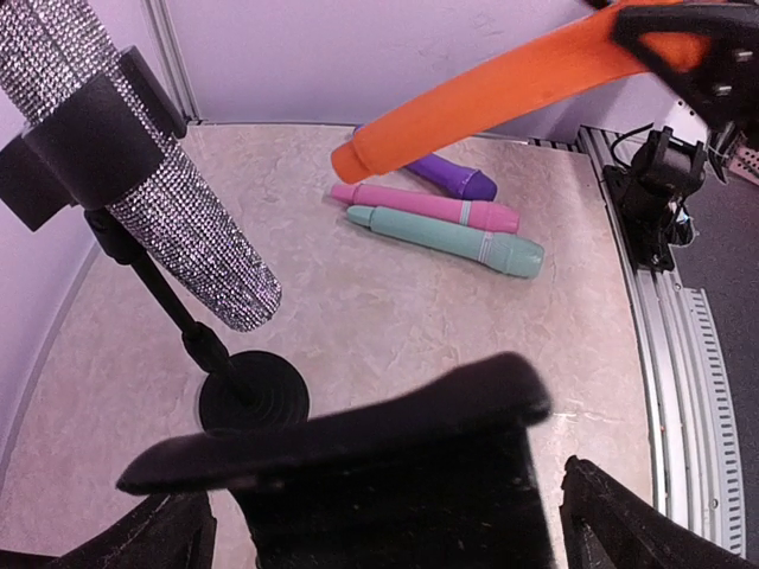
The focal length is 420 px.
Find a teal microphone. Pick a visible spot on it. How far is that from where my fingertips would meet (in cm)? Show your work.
Where the fingertips would meet: pixel (385, 492), depth ~ 9.4 cm
Teal microphone: pixel (506, 254), depth ~ 44.4 cm
Forward = object depth - fingertip depth = 44.4 - 9.4 = 35.0 cm
Right of the fingertips ~ 13.7 cm
Down from the fingertips ~ -8.5 cm
Straight-line distance = sqrt(forward**2 + right**2 + down**2) = sqrt(35.0**2 + 13.7**2 + (-8.5)**2) = 38.5 cm
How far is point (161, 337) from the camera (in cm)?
42.5
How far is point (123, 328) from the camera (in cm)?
43.1
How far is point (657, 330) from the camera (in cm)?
42.2
